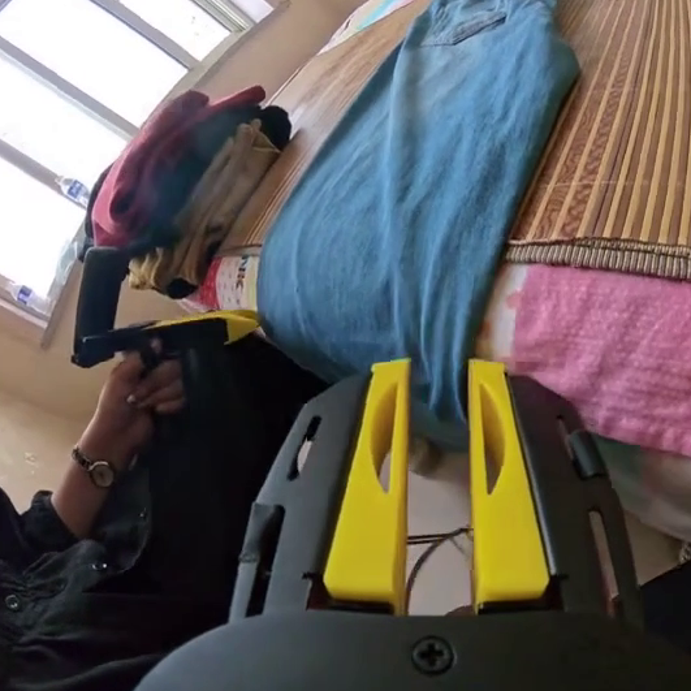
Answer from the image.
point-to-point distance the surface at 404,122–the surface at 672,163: 21.4 cm
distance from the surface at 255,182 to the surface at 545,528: 61.7 cm
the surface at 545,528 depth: 5.8 cm
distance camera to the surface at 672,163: 10.6 cm
